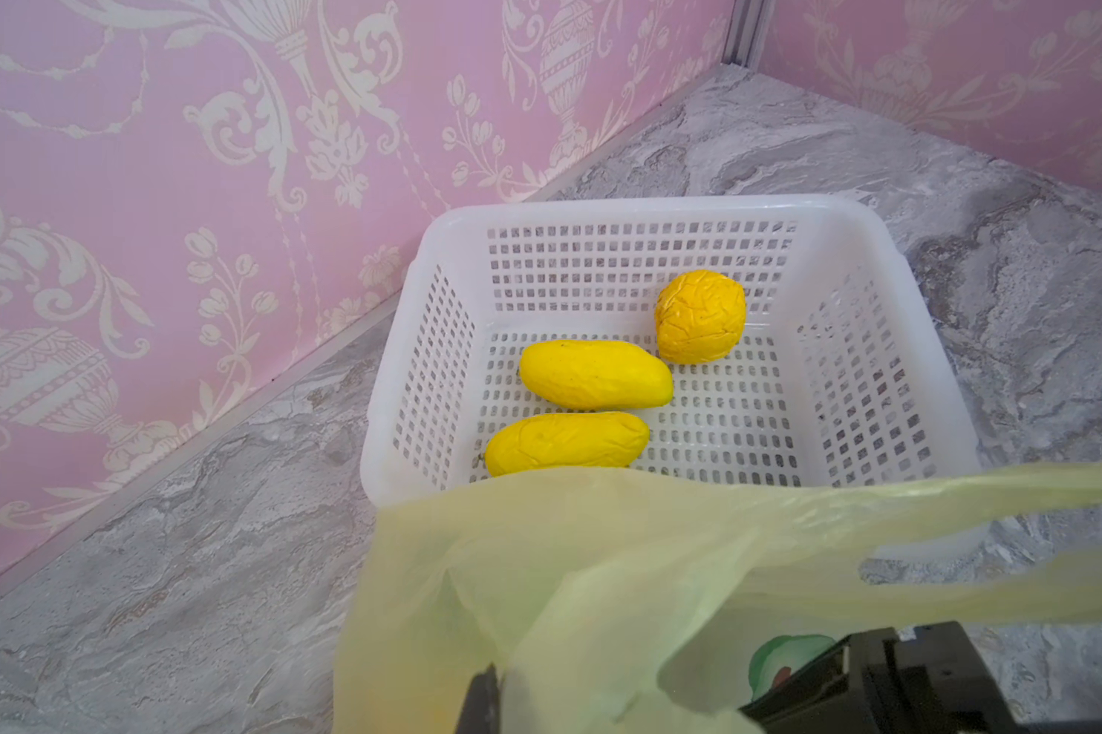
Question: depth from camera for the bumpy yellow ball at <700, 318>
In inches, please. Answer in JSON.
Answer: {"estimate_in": 15.4}

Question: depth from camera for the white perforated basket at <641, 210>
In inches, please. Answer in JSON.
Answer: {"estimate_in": 15.9}

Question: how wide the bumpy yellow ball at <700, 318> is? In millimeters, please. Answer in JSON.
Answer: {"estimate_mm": 69}

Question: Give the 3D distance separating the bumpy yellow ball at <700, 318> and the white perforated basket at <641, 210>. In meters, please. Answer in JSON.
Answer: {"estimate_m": 0.095}

